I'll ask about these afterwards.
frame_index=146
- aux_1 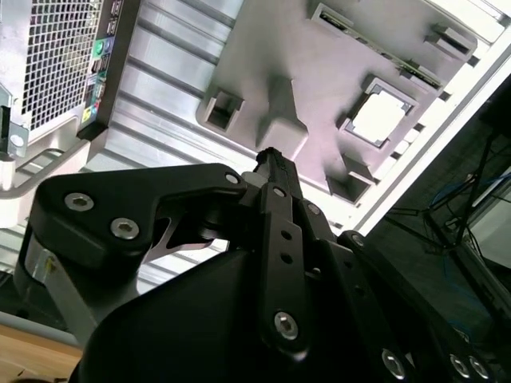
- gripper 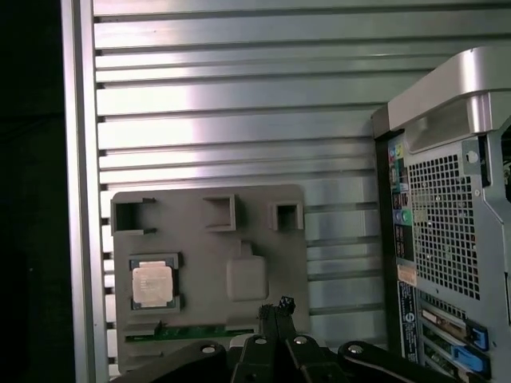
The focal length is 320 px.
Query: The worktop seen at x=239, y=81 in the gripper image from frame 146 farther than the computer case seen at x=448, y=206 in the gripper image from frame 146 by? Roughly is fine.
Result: ~114 mm
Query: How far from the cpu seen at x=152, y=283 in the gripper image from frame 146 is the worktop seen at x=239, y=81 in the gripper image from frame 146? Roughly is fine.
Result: ~251 mm
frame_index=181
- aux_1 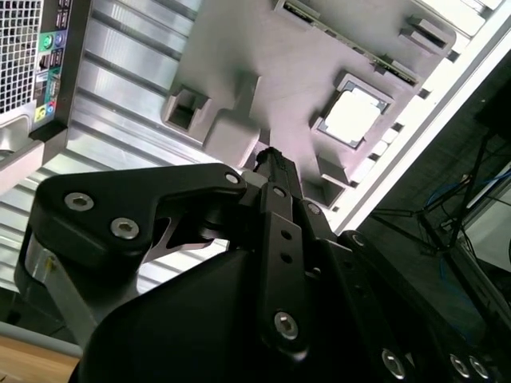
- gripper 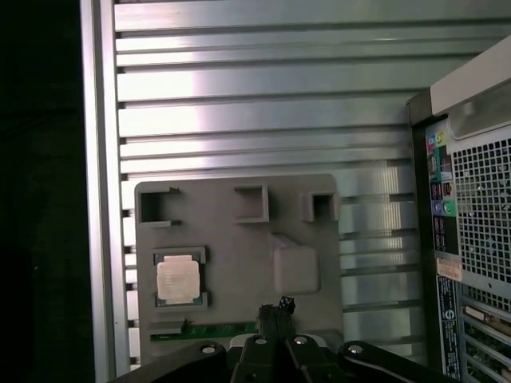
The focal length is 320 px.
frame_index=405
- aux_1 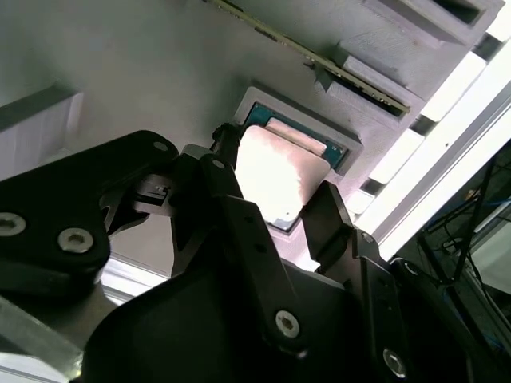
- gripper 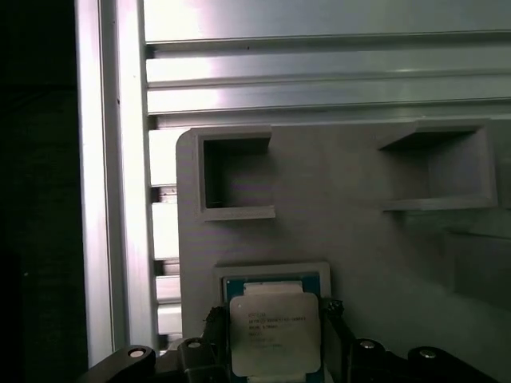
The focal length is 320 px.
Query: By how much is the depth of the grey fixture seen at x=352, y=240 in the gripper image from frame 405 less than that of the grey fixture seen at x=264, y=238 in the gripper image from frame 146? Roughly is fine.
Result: 194 mm
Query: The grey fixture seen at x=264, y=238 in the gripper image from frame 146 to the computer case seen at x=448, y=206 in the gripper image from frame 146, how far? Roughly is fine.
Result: ~185 mm
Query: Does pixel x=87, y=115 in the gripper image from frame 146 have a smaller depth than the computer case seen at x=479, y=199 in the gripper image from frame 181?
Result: No
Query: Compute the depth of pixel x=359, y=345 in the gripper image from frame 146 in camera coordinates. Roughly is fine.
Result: ~109 mm
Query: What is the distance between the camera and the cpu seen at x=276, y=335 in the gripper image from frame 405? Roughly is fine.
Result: ~146 mm
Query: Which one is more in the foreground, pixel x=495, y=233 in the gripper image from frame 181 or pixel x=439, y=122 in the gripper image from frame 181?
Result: Pixel x=495, y=233 in the gripper image from frame 181
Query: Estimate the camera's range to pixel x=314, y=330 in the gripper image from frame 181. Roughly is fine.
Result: ~341 mm
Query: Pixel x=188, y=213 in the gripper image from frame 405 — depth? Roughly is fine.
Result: ~168 mm
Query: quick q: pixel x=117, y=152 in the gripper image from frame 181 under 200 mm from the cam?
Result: No
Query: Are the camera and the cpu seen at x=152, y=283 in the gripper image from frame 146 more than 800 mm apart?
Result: No
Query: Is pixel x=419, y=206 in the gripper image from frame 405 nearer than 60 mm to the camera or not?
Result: No
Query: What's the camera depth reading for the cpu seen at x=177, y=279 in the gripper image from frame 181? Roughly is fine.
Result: ~322 mm
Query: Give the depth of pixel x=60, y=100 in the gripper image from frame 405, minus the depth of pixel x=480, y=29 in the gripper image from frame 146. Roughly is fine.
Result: 624 mm
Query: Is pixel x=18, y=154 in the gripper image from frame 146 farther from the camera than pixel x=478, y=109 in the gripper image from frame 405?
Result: Yes
